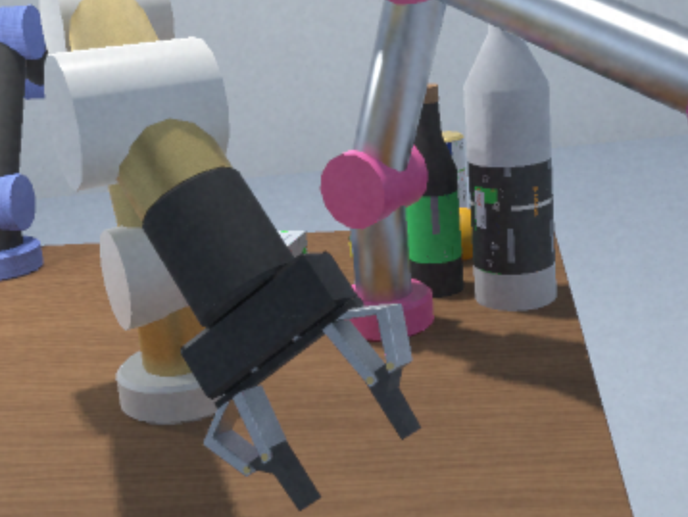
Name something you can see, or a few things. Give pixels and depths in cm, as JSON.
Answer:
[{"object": "bottle", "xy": [435, 210], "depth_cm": 105.1}]

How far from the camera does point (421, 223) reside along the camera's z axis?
105.9 centimetres

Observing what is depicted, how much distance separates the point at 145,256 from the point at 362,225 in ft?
0.737

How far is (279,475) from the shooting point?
600 mm

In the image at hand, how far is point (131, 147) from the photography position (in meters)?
0.608

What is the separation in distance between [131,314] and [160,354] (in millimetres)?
56

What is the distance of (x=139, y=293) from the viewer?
816 mm

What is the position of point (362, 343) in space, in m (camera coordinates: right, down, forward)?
(0.011, 0.050, 0.593)

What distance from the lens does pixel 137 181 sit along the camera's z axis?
60.9 cm

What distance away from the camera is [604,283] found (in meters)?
2.866

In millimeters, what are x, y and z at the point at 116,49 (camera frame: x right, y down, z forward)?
(-143, -132, 621)

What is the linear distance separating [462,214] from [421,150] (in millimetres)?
153

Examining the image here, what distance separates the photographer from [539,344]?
0.937 metres

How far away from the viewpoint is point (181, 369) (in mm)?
863
